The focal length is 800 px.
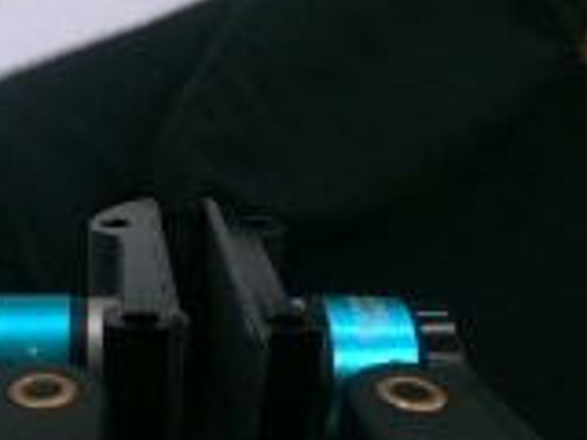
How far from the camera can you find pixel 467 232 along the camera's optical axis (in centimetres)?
19.9

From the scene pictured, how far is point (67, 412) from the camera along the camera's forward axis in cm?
6.6

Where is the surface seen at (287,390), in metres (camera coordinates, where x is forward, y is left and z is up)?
(0.082, 0.001, -0.017)

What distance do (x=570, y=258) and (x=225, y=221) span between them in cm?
12.5

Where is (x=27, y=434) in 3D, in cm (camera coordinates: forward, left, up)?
(6.2, 2.2, -1.8)

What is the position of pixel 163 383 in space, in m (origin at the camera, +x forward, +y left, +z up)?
(0.083, 0.014, -0.017)

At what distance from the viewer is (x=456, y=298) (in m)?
0.185

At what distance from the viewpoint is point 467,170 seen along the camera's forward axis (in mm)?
209

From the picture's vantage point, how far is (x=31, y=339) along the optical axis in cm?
8.1

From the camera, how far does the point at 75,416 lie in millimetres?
66

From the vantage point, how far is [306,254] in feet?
0.569

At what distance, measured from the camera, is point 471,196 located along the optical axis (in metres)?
0.206

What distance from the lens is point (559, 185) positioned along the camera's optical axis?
0.219 metres

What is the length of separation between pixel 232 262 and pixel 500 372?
102 millimetres
